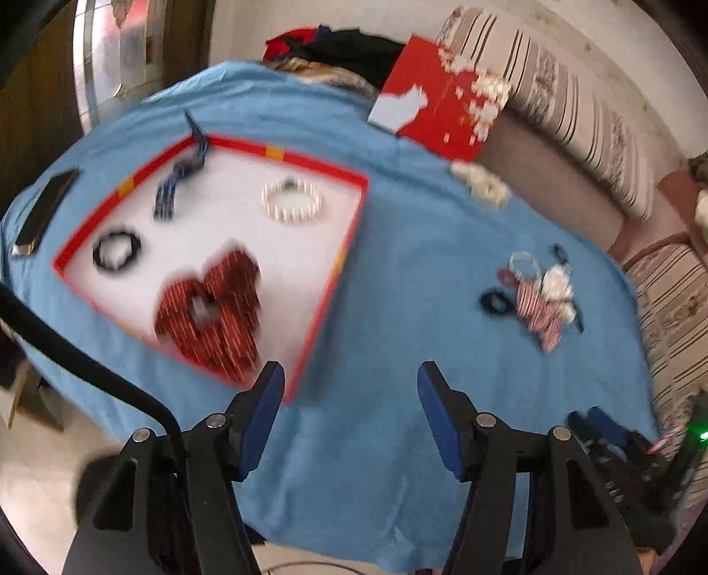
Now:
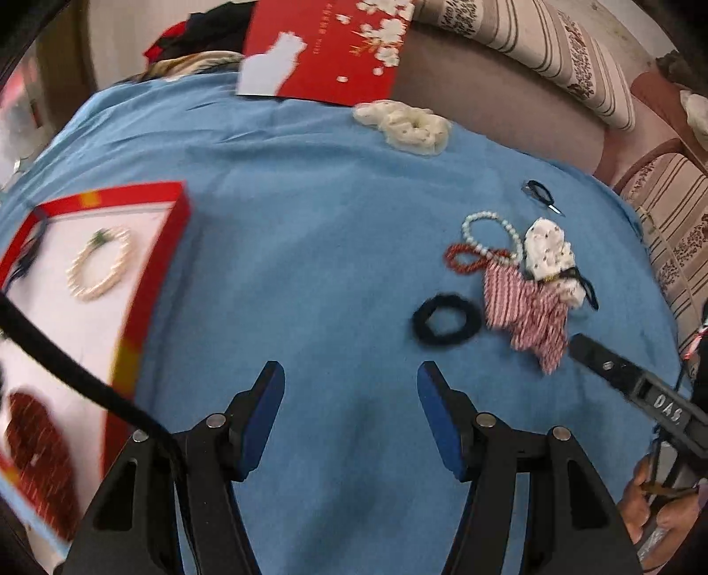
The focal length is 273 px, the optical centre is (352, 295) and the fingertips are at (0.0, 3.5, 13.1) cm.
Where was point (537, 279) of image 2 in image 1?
[547, 300]
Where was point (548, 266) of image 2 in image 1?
[555, 294]
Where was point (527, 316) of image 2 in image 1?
[538, 314]
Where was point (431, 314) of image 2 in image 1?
[489, 297]
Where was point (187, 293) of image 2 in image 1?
[360, 250]
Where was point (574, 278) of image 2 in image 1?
[570, 303]
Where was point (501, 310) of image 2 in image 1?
[524, 308]
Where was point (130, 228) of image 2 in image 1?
[319, 188]
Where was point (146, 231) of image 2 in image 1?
[336, 197]
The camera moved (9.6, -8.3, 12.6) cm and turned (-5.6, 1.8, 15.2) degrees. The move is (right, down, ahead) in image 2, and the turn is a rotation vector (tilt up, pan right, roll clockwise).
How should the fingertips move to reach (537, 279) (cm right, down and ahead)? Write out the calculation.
Same point in image 1: (547, 300)
Lens distortion: too large to triangulate
Depth: about 19.7 cm
Right of the camera: about 16.1 cm
Down from the camera: about -1.4 cm
Offset = (right, down, depth) - fingertips = (16.1, -1.4, 19.7) - (0.0, 3.5, 13.1) = (16.1, -4.9, 6.6) cm
Between the fingers? no
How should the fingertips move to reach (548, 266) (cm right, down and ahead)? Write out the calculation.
Same point in image 1: (555, 294)
Lens distortion: too large to triangulate
Depth: about 19.5 cm
Right of the camera: about 17.5 cm
Down from the camera: about -2.6 cm
Offset = (right, down, depth) - fingertips = (17.5, -2.6, 19.5) - (0.0, 3.5, 13.1) = (17.5, -6.1, 6.4) cm
Between the fingers? no
